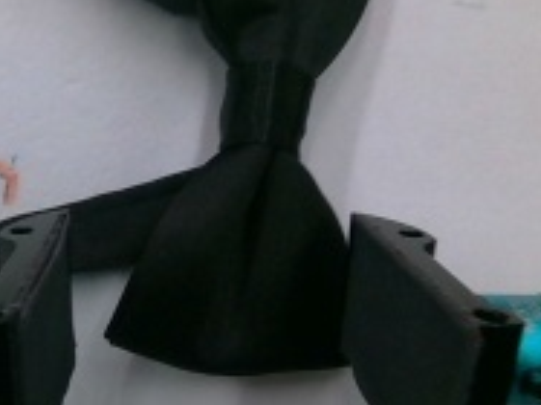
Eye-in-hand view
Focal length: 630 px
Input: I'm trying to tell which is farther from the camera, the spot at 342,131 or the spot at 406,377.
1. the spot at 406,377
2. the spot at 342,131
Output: 2
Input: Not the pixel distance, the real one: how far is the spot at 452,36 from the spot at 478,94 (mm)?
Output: 13 mm
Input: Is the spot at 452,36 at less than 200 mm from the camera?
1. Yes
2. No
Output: 1
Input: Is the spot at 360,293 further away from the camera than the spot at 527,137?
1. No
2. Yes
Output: 1
